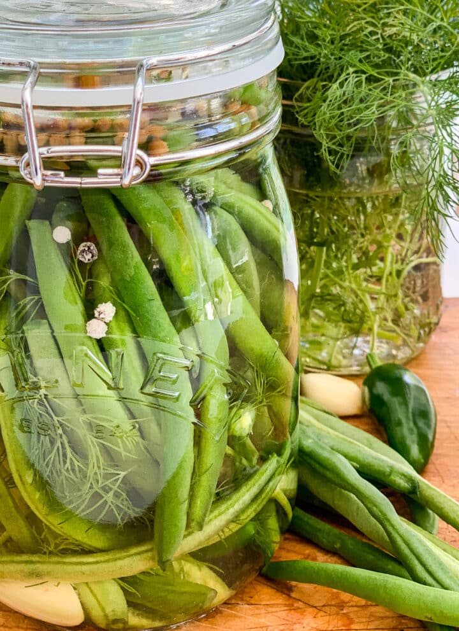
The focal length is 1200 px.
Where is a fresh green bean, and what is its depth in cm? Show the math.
Location: (152, 345)
Edges: (106, 192), (173, 554)
Size in the image = √((173 − 106)² + (554 − 192)²) = 368 px
Actual size ≈ 9.7 cm
Distance from the camera = focal length × actual size / size in the image = 1200 × 9.7 / 368 = 31.6 cm
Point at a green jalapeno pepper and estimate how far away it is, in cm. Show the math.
Location: (402, 410)
Edges: (370, 353), (426, 463)
Size in the image = √((426 − 370)² + (463 − 353)²) = 123 px
Actual size ≈ 4.2 cm
Distance from the camera = focal length × actual size / size in the image = 1200 × 4.2 / 123 = 41.0 cm
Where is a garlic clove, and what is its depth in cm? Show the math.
Location: (333, 393)
Edges: (301, 378), (362, 407)
Size in the image = √((362 − 301)² + (407 − 378)²) = 68 px
Actual size ≈ 2.4 cm
Distance from the camera = focal length × actual size / size in the image = 1200 × 2.4 / 68 = 42.4 cm
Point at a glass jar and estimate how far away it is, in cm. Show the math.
Location: (358, 255)
Edges: (291, 106), (383, 360)
Size in the image = √((383 − 291)² + (360 − 106)²) = 270 px
Actual size ≈ 9.8 cm
Distance from the camera = focal length × actual size / size in the image = 1200 × 9.8 / 270 = 43.6 cm
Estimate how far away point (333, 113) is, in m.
0.38
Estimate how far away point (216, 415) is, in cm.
32.5
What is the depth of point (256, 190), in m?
0.33
